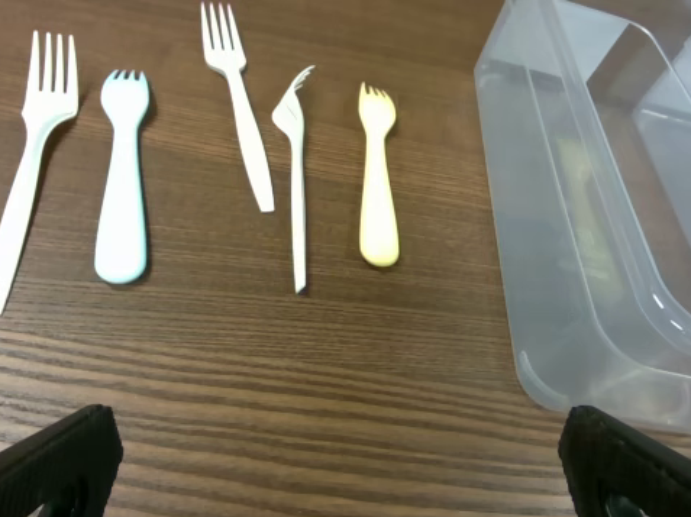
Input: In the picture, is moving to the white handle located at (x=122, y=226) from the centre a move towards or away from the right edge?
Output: away from
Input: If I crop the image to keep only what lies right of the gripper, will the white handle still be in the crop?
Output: no
